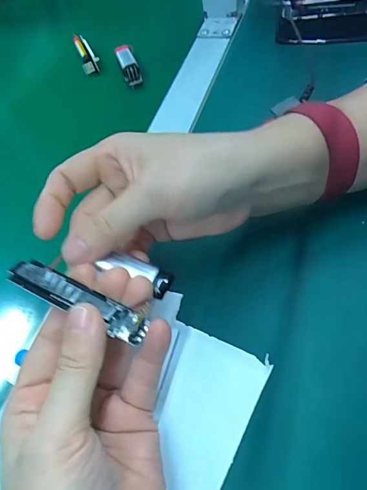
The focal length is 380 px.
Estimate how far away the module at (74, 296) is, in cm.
17.2
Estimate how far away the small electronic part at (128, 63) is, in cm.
41.1
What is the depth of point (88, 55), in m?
0.429
